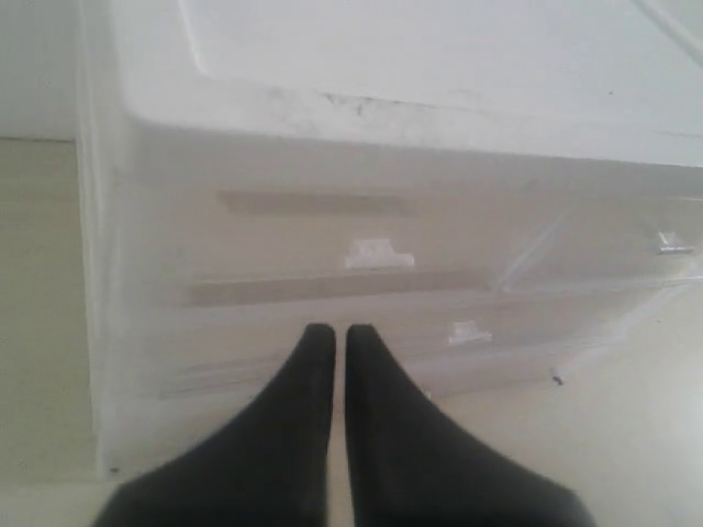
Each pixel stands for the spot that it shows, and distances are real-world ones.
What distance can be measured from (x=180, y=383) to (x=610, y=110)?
8.45 inches

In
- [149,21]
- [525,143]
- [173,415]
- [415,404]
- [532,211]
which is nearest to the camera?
[415,404]

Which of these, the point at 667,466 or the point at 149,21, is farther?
the point at 667,466

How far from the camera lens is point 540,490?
57 millimetres

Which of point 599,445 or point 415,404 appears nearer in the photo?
point 415,404

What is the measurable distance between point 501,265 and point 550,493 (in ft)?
0.636

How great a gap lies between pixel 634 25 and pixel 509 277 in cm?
17.0

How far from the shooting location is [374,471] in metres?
0.063

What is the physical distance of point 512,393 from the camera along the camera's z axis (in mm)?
412

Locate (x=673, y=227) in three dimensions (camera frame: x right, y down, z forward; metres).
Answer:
(0.157, -0.005, 0.264)

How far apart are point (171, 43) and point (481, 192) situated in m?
0.102

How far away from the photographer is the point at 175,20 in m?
0.141

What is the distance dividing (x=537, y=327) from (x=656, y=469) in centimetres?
19.9

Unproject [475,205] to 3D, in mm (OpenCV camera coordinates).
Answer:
(46, -12, 196)

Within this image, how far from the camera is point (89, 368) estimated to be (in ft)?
0.994

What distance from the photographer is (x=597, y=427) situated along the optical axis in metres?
0.423

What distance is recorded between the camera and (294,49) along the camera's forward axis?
0.535 ft

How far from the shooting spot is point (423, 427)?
75mm

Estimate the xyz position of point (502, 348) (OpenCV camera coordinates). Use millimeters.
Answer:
(95, 68, 335)

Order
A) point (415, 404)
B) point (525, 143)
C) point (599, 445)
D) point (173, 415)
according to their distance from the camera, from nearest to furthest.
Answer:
point (415, 404), point (525, 143), point (173, 415), point (599, 445)

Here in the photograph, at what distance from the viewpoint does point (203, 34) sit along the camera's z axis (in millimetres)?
149

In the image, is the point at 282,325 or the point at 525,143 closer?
the point at 525,143

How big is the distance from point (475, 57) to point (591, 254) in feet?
0.386
